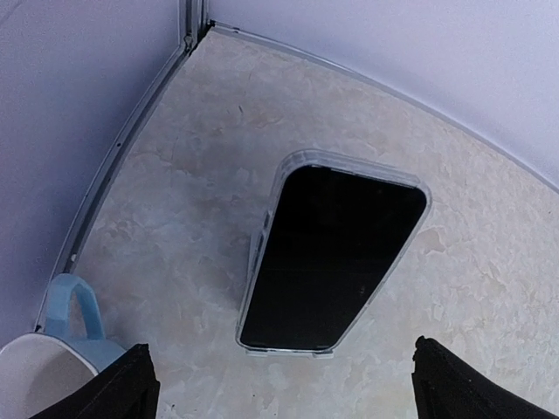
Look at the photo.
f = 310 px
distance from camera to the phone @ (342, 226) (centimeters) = 13.9
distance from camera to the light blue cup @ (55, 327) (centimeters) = 12.6
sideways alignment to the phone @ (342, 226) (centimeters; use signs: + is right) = 2.7
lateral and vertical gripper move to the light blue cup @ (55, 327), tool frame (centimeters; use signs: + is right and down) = [-12.1, 2.5]
